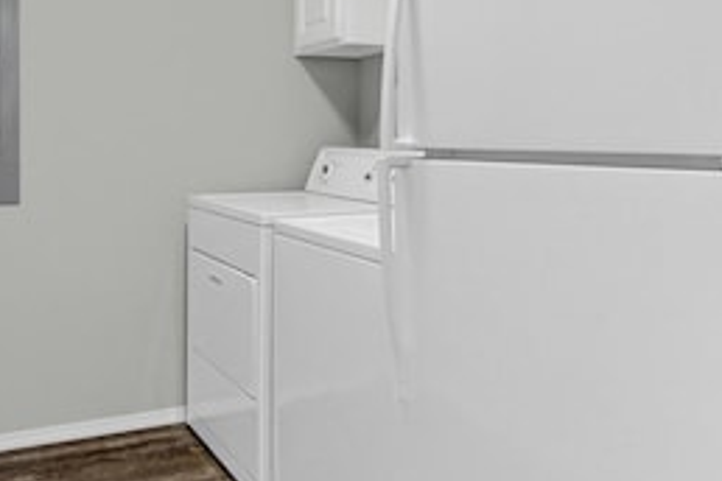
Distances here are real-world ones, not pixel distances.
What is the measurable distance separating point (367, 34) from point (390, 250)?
4.86ft

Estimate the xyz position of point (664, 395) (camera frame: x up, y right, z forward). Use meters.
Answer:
(-0.17, 0.35, 0.94)

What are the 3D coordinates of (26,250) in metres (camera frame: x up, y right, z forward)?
(-0.03, -1.24, 2.61)

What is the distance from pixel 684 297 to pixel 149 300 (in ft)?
7.55

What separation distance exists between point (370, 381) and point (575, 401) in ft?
2.35

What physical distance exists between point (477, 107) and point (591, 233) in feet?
0.97

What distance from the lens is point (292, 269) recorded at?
207cm

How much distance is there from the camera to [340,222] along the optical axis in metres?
2.13

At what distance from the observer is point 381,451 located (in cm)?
169

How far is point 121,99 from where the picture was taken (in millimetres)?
2702

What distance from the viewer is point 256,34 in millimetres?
2926

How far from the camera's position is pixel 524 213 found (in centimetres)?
110

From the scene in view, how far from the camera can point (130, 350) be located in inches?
112

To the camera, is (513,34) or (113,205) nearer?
(513,34)

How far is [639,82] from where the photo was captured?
0.92 metres

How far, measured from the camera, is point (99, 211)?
2720mm

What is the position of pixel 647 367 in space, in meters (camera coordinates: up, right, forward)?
(-0.14, 0.33, 0.95)

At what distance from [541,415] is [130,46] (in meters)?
2.19

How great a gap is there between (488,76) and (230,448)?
1.78m
